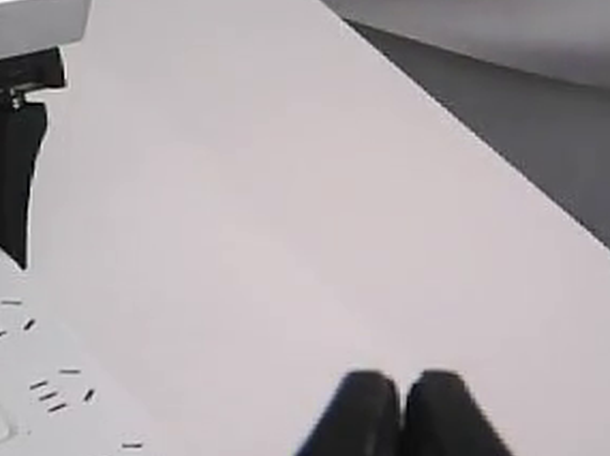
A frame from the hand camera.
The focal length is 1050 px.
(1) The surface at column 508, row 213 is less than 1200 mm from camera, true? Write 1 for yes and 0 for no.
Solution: 1
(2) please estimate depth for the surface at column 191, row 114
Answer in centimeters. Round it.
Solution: Close to 64 cm.
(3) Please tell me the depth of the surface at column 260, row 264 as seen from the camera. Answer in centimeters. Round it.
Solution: 56 cm.
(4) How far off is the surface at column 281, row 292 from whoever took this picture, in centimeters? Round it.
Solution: Looks like 55 cm.
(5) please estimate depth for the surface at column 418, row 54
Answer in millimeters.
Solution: 1083 mm or so.
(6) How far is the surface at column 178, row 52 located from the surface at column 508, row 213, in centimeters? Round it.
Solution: Somewhere around 24 cm.
